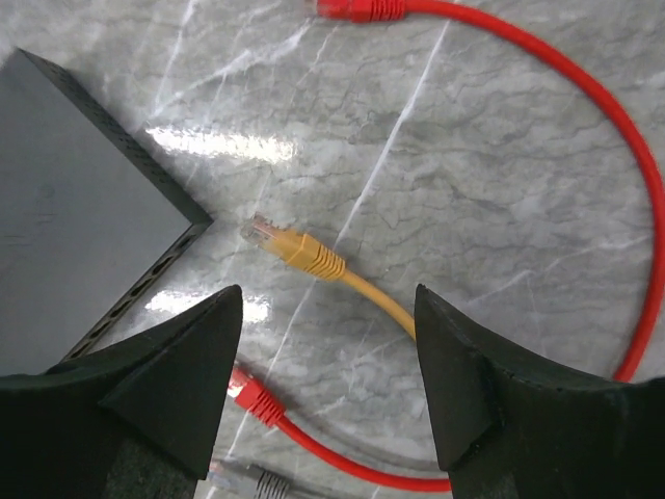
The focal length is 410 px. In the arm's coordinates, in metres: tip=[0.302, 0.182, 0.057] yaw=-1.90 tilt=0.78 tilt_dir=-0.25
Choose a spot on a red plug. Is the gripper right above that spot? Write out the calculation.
Red plug: pixel (245, 389)
Spot straight below the gripper: (332, 285)
Error right in the image ≈ -0.041 m
Error up in the image ≈ -0.050 m
Image right, in the arm's axes = (cos(yaw), sin(yaw)) = (cos(-1.90), sin(-1.90)) = (-0.323, -0.946)
Image up, in the arm's axes = (-sin(yaw), cos(yaw)) = (0.946, -0.323)
Move = error right * image right + error up * image up = -0.041 * (-0.323, -0.946) + (-0.050) * (0.946, -0.323) = (-0.034, 0.055) m
New position = tip + move = (0.302, 0.182) + (-0.034, 0.055) = (0.268, 0.237) m
Length of the move = sqrt((-0.034)^2 + 0.055^2) = 0.065 m
Lined up (within 0.02 m)? 0.065 >= 0.02, so no
